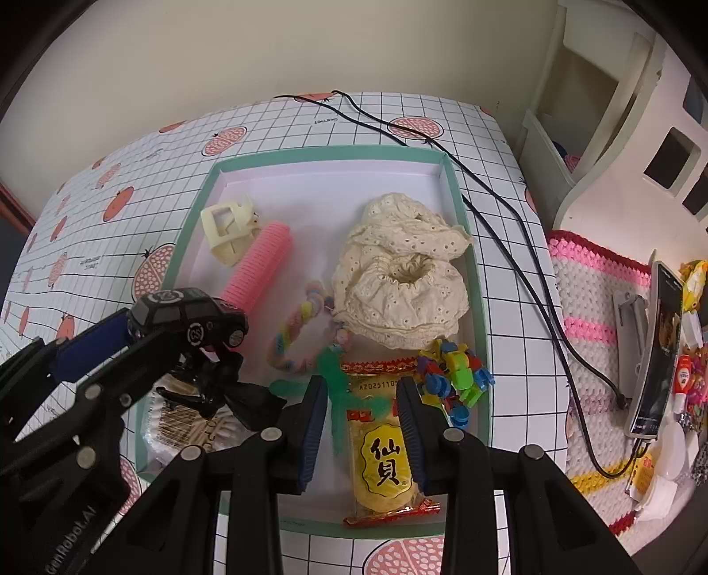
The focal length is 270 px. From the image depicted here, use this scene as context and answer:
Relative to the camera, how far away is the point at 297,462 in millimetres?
71

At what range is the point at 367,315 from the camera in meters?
0.161

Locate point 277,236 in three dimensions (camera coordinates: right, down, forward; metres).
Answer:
(-0.059, -0.055, 0.189)

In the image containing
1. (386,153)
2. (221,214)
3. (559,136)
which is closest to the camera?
(221,214)

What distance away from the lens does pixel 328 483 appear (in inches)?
5.84

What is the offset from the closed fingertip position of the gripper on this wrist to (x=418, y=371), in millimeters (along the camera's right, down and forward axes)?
(33, -2, 20)

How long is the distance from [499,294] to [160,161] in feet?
1.628

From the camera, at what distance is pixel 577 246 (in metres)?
0.203

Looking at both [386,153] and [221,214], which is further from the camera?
[386,153]

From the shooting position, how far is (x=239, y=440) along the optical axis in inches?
5.74

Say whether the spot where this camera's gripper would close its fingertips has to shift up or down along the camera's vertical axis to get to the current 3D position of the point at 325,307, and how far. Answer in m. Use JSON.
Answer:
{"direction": "up", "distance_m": 0.039}

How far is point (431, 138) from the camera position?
25.9 centimetres

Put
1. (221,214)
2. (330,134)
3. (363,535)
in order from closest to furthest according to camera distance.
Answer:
1. (363,535)
2. (221,214)
3. (330,134)

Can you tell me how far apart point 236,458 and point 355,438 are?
80 mm

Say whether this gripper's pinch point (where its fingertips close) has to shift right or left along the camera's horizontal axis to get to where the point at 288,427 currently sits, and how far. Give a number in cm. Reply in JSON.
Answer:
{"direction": "left", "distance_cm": 2.5}

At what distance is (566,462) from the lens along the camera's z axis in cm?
14.2

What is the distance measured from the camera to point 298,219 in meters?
0.224

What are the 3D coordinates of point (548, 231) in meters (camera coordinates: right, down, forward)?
(0.191, -0.080, 0.217)

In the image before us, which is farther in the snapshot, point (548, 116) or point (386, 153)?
point (548, 116)

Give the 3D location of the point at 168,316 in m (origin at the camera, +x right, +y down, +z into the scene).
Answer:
(-0.086, 0.002, 0.102)

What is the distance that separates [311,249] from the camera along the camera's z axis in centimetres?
21.1

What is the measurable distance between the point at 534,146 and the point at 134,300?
23.32 inches

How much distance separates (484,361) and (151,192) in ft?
1.403

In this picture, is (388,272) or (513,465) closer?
(513,465)

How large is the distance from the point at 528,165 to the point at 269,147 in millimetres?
421

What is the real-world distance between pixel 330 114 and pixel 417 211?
24.5cm

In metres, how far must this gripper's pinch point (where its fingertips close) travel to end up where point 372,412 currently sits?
0.023
